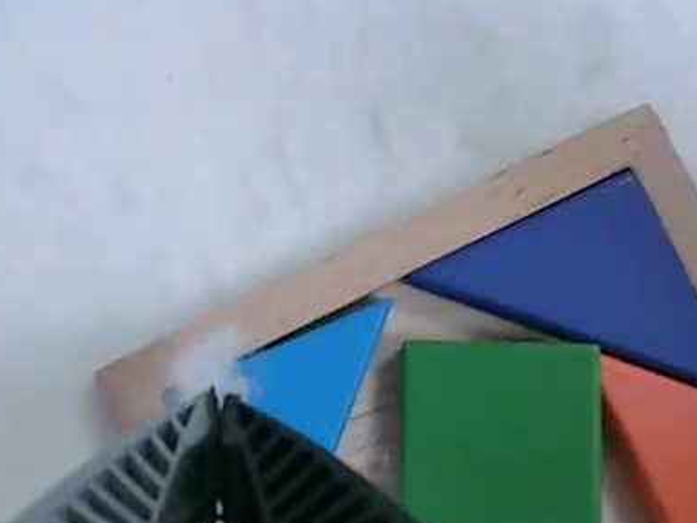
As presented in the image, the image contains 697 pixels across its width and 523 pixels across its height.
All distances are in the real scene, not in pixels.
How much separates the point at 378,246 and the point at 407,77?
3.7cm

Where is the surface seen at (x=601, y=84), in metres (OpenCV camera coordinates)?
(0.050, -0.035, 0.169)

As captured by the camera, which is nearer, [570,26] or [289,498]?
[289,498]

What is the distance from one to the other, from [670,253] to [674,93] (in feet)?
0.112

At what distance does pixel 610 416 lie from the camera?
15.5 cm

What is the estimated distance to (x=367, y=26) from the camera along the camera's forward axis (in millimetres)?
168

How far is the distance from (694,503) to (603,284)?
42mm

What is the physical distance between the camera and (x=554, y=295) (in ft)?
0.510

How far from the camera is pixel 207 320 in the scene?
0.152 metres

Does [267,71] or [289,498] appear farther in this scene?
[267,71]

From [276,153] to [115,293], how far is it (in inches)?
1.68

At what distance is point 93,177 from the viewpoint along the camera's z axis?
16.1 cm

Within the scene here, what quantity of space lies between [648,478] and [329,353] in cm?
6.1

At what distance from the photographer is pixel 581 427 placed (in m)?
0.147

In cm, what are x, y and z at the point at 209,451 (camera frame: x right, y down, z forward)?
(-2.0, 2.7, 11.5)

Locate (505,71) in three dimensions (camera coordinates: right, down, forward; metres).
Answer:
(0.031, -0.038, 0.169)

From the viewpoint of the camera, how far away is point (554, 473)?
0.483 feet

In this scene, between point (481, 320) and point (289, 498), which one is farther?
point (481, 320)

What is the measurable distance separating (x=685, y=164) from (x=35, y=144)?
129 mm

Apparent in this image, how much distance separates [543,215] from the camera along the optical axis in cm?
15.7

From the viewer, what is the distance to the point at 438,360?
15.1cm
